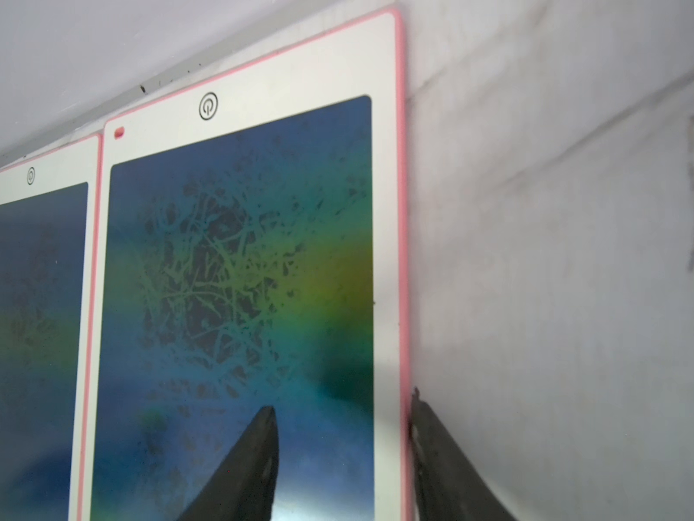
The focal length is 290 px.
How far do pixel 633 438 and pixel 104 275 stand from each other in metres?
0.239

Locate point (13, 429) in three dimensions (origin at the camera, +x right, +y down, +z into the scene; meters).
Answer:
(-0.231, 0.109, 0.198)

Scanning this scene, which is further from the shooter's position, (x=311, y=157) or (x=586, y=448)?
(x=311, y=157)

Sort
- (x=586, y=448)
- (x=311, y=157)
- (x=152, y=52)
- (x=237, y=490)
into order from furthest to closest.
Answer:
(x=152, y=52) → (x=311, y=157) → (x=586, y=448) → (x=237, y=490)

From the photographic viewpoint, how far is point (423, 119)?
0.345 ft

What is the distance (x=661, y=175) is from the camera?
81 millimetres

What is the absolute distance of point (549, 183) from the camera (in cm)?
9.1

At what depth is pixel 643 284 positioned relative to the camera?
8.1 centimetres

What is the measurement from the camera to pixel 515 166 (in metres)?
0.094

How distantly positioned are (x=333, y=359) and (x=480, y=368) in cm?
5.2

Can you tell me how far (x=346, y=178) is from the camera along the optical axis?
0.371ft

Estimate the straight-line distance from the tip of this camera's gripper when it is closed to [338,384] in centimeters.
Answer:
1.8

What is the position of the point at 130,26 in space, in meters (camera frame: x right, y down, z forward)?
(-0.122, -0.122, 0.158)

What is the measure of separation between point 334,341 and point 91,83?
0.243m

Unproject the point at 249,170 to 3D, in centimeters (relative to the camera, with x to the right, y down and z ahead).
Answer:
(-4.5, -3.8, 13.1)

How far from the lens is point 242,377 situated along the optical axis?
130 mm

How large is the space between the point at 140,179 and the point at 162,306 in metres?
0.069

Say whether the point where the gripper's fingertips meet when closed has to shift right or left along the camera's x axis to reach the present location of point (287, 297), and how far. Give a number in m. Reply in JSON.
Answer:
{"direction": "left", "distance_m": 0.023}

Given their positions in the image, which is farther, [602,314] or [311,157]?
[311,157]

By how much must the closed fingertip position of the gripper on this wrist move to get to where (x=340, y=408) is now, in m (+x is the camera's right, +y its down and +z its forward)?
(-0.001, 0.004, 0.016)

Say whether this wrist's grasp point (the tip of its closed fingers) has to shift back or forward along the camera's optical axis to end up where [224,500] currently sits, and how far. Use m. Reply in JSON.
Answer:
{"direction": "back", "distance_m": 0.035}

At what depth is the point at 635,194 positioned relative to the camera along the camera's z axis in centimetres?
8.3

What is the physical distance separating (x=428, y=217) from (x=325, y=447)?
0.090m

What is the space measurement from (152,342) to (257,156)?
0.349ft

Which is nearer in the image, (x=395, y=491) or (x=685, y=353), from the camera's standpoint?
(x=685, y=353)

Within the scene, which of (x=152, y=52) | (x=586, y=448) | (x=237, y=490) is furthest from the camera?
(x=152, y=52)

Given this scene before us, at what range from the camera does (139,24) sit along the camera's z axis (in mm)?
156
